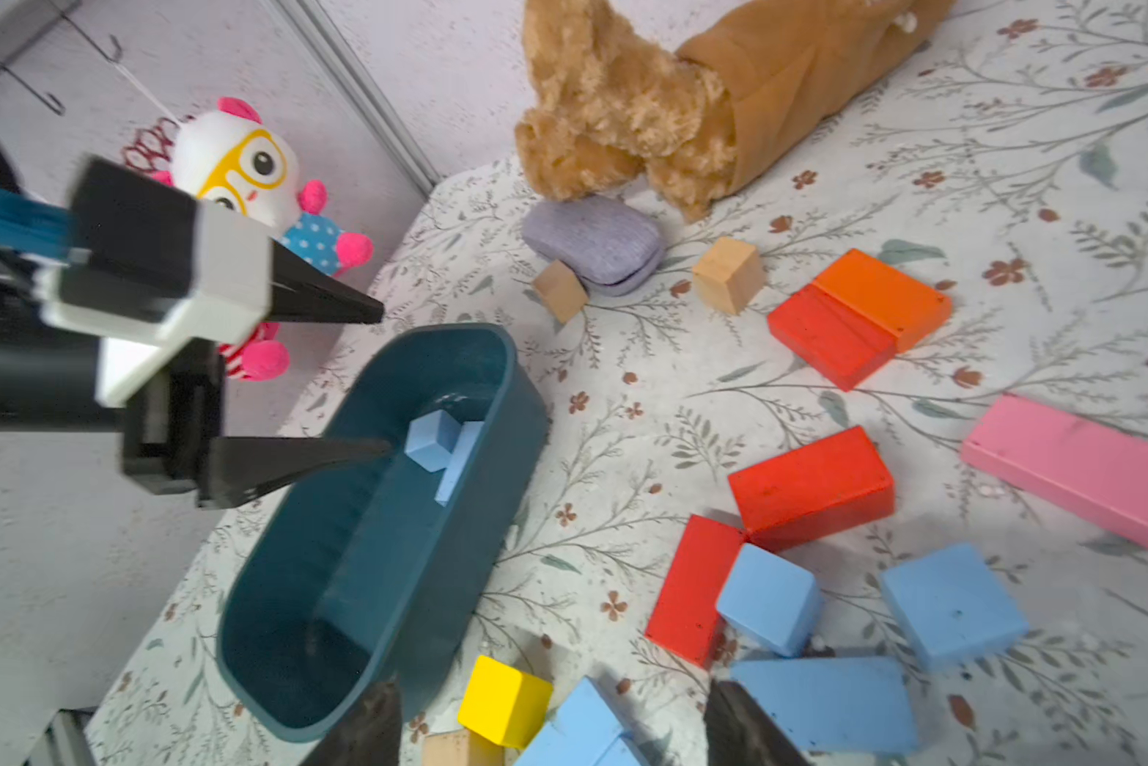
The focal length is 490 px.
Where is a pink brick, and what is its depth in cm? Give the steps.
Position in the image: (1086, 468)
Opposite edges: (1065, 510), (1103, 425)
Size in the image = sqrt((1103 - 1065)^2 + (510 - 425)^2) = 93 px
Actual size: about 3.2 cm
Distance = focal length * actual size / size in the image = 490 * 3.2 / 93 = 16.9 cm
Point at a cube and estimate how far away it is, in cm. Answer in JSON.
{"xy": [432, 448], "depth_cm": 35.8}
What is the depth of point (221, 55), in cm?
54.4
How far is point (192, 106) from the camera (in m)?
0.529
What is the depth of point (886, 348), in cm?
24.1
